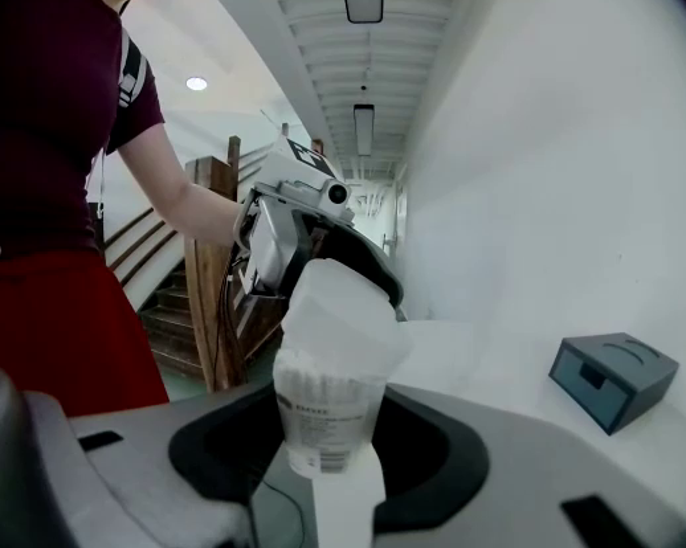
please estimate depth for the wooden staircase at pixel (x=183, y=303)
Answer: ~1.471 meters
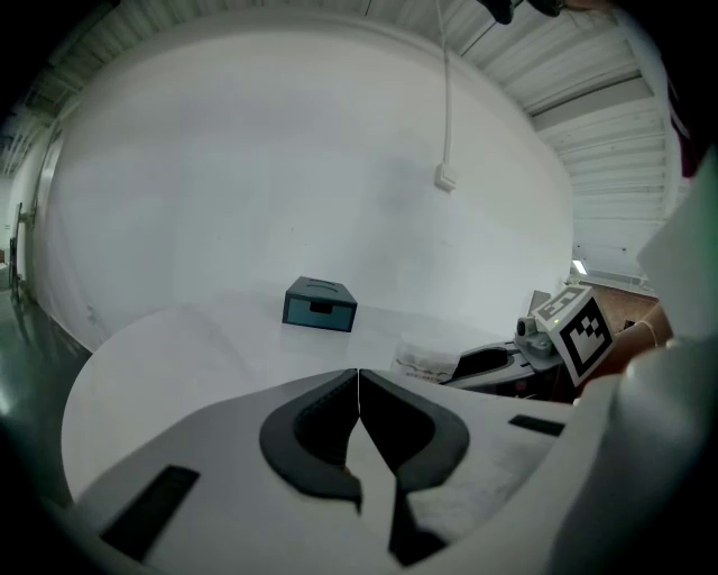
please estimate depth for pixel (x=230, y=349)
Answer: ~0.205 meters
